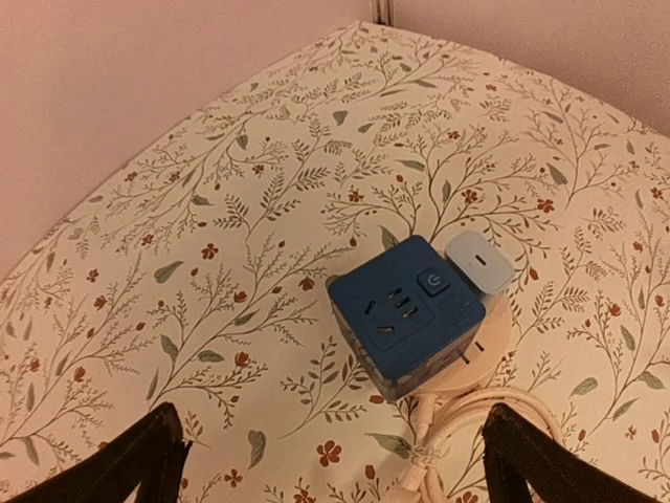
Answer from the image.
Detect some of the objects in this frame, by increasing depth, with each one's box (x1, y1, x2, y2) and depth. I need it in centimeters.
1. blue cube power strip: [329, 236, 486, 399]; 16.3 cm
2. coiled beige cable: [382, 388, 563, 503]; 16.6 cm

